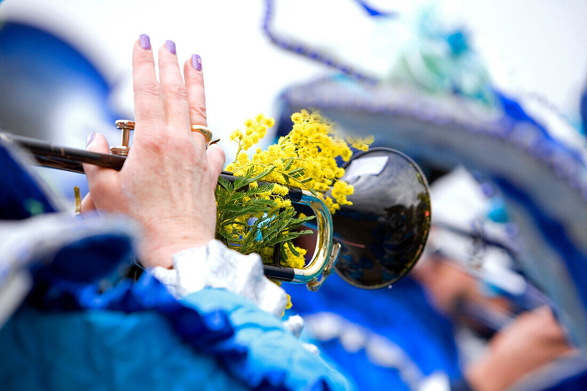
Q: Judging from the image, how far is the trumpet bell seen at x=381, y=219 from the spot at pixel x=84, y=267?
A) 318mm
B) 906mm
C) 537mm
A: A) 318mm
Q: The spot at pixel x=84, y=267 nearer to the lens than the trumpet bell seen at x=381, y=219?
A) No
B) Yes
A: B) Yes
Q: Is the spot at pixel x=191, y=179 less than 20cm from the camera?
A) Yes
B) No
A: B) No
